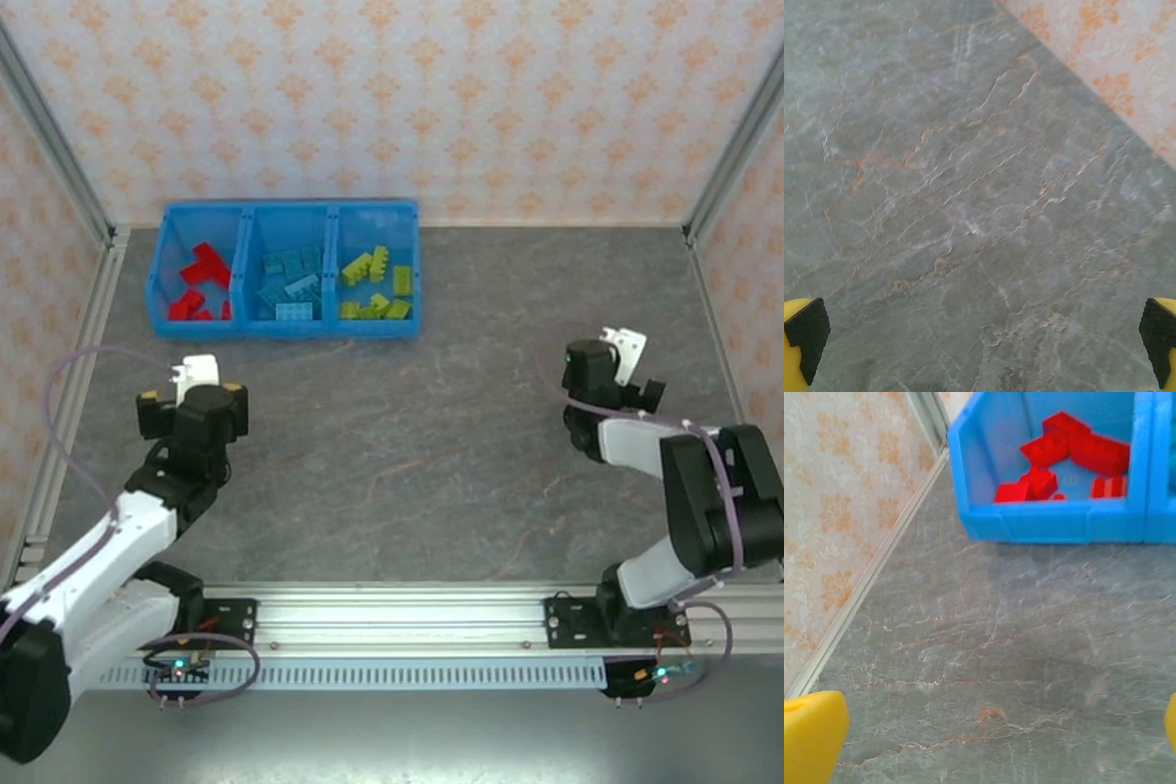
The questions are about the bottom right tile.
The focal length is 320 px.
Input: How long would a straight line from point [824, 598] to the containers near [1055, 523] be? Reply in plain English.
Output: About 11.6 inches, straight-line.
Input: Work out which of point [801, 446] and the containers near [1055, 523] is closer to the camera. Reply in plain English.
Output: The containers near [1055, 523] is the nearer one.
Input: Find the real distance, not the image one, between point [805, 683] and point [801, 446]. Reply in plain English.
Output: About 9.9 inches apart.
Input: Check: point [824, 598] nearer than 40 inches to camera?
Output: yes
Input: Which of point [805, 683] or point [1002, 716] is the shorter distance from the camera? Reply in plain English.
Output: Point [1002, 716], by the look of it.
Input: Nearer to camera: point [972, 603], or point [945, 479]? Reply in plain English.
Output: The nearer one is point [972, 603].
